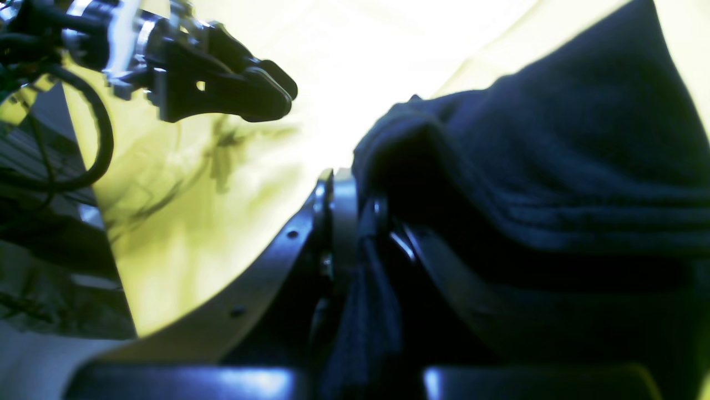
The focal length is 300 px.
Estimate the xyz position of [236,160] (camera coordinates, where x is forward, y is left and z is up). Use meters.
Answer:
(0.295, 0.116, 0.038)

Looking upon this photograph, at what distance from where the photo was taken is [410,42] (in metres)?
0.309

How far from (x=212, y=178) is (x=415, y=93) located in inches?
8.18

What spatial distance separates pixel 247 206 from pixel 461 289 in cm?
23.7

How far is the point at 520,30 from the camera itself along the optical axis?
28.2cm

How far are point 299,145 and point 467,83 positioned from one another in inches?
6.30

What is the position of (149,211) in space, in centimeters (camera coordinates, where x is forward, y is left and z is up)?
(29.5, 20.1, -1.1)

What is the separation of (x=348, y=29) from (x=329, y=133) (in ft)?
0.481

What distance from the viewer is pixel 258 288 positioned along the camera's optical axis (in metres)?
0.064

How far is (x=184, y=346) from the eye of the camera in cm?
4.7

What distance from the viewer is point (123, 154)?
34.4 centimetres

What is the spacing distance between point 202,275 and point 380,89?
227mm

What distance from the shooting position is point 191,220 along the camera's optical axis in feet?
0.908

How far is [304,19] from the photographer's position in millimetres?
372

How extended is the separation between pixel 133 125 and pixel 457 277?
1.407 ft

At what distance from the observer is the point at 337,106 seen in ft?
0.962

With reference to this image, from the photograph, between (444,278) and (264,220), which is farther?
(264,220)

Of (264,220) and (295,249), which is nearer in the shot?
(295,249)

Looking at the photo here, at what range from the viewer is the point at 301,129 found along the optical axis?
29.1cm

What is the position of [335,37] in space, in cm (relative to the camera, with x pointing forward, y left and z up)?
(34.2, 2.2, 18.3)

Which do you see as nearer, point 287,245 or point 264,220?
point 287,245
